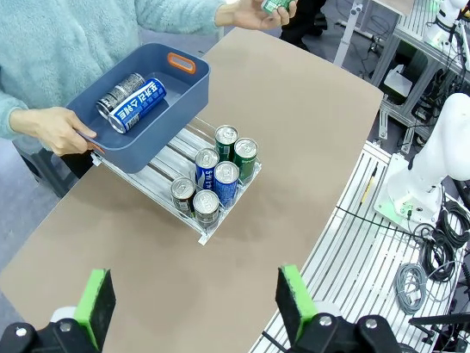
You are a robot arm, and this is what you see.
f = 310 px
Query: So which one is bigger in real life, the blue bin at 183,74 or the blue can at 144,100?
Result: the blue bin
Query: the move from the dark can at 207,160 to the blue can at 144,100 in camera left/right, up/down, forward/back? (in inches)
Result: left 5.1 inches, up 4.9 inches and back 0.8 inches
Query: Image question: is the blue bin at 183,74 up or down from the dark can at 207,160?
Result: up
